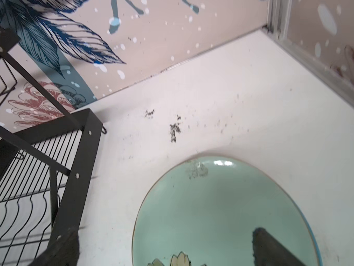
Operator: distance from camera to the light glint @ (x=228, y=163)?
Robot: 271 mm, roughly.
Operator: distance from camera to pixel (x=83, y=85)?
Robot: 536 mm, roughly.
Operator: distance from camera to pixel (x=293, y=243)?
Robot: 194 mm, roughly.
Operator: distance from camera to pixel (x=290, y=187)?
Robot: 250 mm, roughly.
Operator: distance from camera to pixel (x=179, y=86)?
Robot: 452 mm, roughly.
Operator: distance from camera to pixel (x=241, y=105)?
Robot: 358 mm, roughly.
